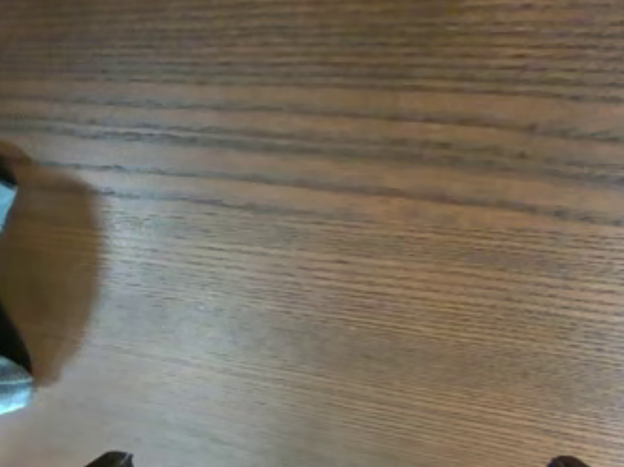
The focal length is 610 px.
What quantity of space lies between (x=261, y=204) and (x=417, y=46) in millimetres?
65

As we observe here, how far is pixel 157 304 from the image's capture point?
21.9cm

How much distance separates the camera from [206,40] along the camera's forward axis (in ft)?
0.525

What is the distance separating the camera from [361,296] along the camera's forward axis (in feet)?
0.590

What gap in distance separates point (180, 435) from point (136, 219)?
10.4 cm

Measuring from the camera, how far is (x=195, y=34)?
16.0cm

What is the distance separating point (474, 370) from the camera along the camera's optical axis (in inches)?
6.94

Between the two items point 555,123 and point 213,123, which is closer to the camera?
point 555,123

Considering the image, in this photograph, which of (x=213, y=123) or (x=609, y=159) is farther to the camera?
(x=213, y=123)

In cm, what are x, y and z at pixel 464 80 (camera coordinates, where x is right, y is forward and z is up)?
(3.4, 13.8, 3.4)

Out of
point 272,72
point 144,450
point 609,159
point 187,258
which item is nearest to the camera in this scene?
point 609,159

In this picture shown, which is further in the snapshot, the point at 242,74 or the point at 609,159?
the point at 242,74

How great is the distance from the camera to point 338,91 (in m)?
0.152

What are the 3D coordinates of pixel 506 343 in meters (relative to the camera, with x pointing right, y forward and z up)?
(0.054, 0.167, -0.031)

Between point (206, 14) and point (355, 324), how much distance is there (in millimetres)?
96

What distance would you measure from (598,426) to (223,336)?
12.3 centimetres

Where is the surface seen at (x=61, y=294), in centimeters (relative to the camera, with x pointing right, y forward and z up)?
(-9.7, 24.0, -2.4)

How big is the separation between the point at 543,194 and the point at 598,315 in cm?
3.6

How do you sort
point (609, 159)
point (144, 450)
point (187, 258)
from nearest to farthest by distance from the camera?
point (609, 159) → point (187, 258) → point (144, 450)

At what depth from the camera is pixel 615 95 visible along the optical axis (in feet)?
0.414

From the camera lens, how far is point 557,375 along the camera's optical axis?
16.6 cm

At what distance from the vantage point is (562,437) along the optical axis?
0.175m
